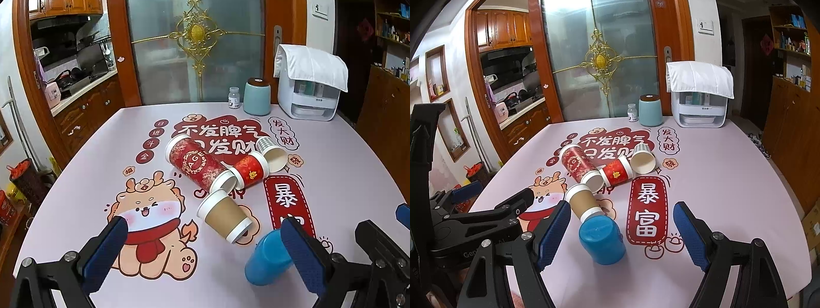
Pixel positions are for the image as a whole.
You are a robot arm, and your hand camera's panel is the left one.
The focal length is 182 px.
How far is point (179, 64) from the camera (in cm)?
73.6
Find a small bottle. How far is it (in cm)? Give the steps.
Location: (234, 99)
Edges: (233, 86), (233, 109)
Size in the image = 109 - 86 = 23 px
Physical size ≈ 9.4 cm
Depth = focal length · physical size / size in the image = 182 · 9.4 / 23 = 74.4 cm
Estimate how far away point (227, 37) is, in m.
0.638
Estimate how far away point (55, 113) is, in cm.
103.3
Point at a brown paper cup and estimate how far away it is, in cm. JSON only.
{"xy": [226, 217], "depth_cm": 29.0}
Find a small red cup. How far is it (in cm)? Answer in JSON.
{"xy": [250, 170], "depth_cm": 37.6}
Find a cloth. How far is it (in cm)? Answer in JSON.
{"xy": [314, 65], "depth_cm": 48.8}
